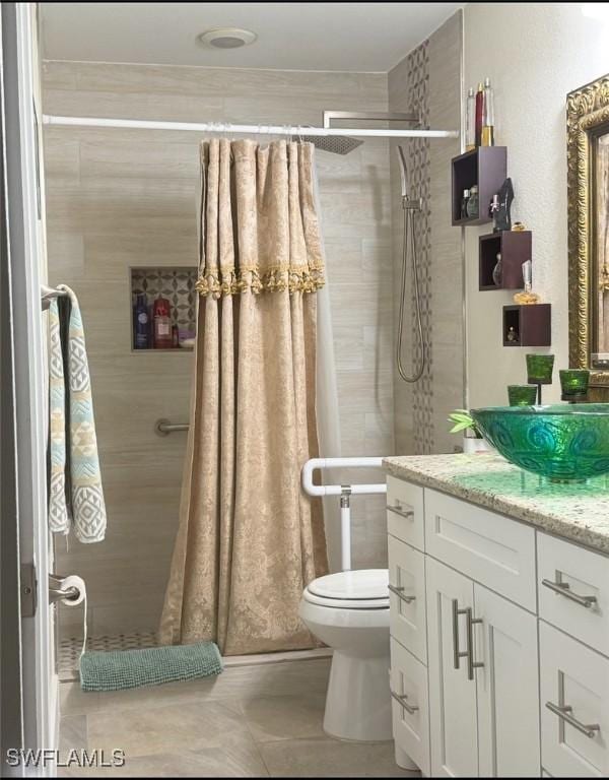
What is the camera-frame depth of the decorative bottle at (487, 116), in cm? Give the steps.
Edge pixels: (489, 79), (487, 146)
Actual span parallel to the image plane ≈ 21.5 cm
Apparent span = √((489 - 487)² + (146 - 79)²) = 67 px
Focal length ≈ 950 px
Depth = focal length × actual span / apparent span = 950 × 21.5 / 67 = 304.9 cm
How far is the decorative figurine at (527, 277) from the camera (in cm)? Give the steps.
Edge pixels: (524, 261), (533, 304)
Actual span parallel to the image plane ≈ 12.6 cm
Apparent span = √((533 - 524)² + (304 - 261)²) = 44 px
Depth = focal length × actual span / apparent span = 950 × 12.6 / 44 = 272.0 cm
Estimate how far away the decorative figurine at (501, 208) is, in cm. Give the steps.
Edge pixels: (505, 178), (501, 231)
Actual span parallel to the image plane ≈ 16.2 cm
Apparent span = √((505 - 501)² + (231 - 178)²) = 53 px
Depth = focal length × actual span / apparent span = 950 × 16.2 / 53 = 290.4 cm
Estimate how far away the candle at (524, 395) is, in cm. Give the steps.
Edge pixels: (507, 395), (537, 395)
Actual span parallel to the image plane ≈ 7.6 cm
Apparent span = 537 - 507 = 30 px
Depth = focal length × actual span / apparent span = 950 × 7.6 / 30 = 240.7 cm
